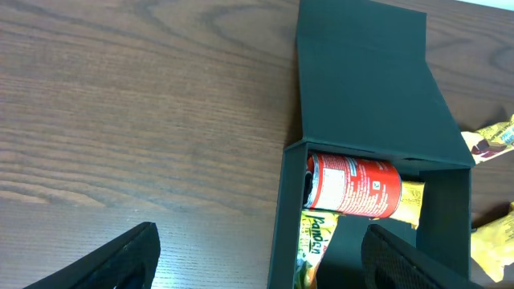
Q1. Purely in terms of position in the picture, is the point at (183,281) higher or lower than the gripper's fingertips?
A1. lower

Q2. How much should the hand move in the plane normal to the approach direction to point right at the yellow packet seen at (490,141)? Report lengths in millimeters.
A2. 329 millimeters to the right; 85 millimeters down

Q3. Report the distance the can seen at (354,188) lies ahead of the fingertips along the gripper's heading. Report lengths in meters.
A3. 0.154 meters

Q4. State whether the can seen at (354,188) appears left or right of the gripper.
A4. right

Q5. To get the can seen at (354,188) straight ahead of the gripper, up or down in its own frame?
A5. down

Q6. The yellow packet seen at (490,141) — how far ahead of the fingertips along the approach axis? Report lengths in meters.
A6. 0.262 meters

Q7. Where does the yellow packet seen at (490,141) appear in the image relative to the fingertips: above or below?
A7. above

